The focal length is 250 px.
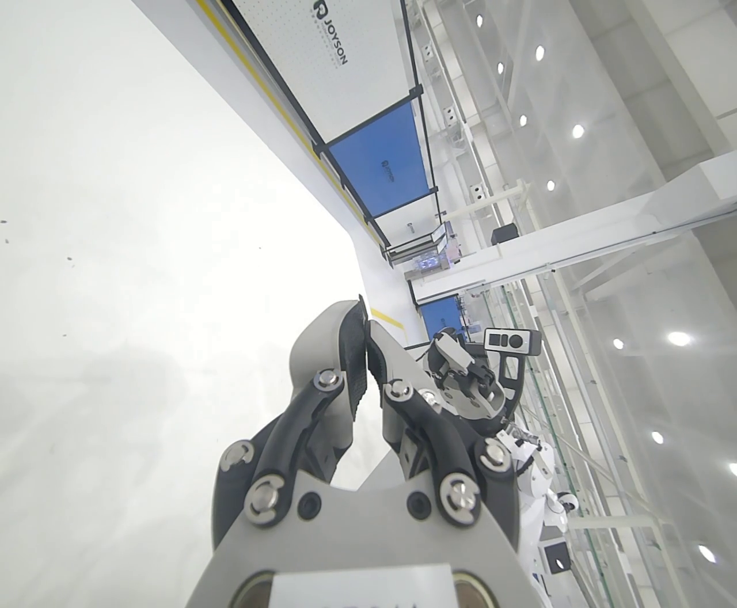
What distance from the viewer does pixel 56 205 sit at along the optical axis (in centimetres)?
15.5

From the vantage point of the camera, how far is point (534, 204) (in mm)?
3828

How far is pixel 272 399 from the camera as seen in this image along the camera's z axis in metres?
0.297

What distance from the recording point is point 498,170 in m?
4.112

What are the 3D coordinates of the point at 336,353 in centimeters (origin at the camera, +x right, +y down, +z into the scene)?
(-0.8, 1.8, 9.6)

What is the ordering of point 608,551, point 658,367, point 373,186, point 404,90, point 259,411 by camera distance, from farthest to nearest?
point 608,551, point 658,367, point 373,186, point 404,90, point 259,411

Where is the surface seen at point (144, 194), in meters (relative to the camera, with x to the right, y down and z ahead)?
(-0.174, -0.090, 0.210)

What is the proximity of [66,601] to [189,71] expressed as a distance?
1.458ft

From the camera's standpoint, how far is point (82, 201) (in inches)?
6.62

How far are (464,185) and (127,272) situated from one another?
4628 mm

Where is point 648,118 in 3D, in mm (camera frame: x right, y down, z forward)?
(2669, -1716, 2345)

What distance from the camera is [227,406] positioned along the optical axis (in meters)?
0.239

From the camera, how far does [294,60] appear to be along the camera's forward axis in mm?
1350

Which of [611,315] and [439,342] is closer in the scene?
[439,342]

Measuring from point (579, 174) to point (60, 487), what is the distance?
4.382 meters

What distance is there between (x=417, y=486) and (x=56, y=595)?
0.637 ft

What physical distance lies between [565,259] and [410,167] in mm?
1841

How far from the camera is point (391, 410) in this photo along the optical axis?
82 millimetres

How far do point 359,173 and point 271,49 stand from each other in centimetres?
95.4

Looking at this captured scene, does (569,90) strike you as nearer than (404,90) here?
No

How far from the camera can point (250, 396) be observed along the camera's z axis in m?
0.268

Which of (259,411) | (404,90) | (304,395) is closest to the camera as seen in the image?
(304,395)
